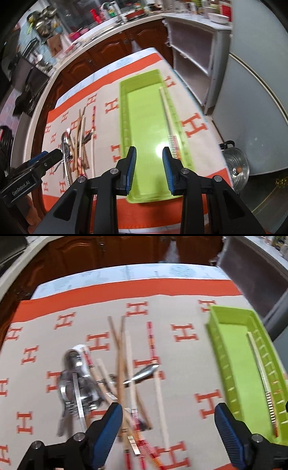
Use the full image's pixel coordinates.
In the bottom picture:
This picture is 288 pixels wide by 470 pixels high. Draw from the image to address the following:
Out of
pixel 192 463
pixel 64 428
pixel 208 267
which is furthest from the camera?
pixel 208 267

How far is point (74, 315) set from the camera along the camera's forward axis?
34.8 cm

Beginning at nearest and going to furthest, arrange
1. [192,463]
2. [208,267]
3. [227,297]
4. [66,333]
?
[192,463], [66,333], [227,297], [208,267]

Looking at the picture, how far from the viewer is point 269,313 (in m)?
0.55

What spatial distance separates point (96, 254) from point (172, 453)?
101.3cm

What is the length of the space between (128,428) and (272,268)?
31.83 inches

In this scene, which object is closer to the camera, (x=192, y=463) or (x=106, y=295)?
(x=192, y=463)

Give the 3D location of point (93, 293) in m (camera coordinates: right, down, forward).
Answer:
(-0.136, -0.155, 0.387)

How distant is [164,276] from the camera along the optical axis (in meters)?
0.43

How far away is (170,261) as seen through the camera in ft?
2.90

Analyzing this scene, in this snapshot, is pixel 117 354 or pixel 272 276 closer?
pixel 117 354

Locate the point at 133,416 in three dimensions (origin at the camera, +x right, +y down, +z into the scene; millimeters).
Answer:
(-19, 95, 230)

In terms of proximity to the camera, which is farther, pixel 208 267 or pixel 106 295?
pixel 208 267

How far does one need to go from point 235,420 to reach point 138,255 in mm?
1026

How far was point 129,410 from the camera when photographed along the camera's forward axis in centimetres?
23.5

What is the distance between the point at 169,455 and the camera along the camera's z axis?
197 mm

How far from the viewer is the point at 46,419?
0.743ft

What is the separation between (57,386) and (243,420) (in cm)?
31.1

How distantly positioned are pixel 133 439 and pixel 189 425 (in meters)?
0.09

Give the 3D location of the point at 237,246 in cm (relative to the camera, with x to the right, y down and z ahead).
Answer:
(50.5, -63.6, 65.9)

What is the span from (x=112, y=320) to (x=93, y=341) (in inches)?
2.49

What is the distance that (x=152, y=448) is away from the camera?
0.20m

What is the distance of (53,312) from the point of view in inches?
14.24
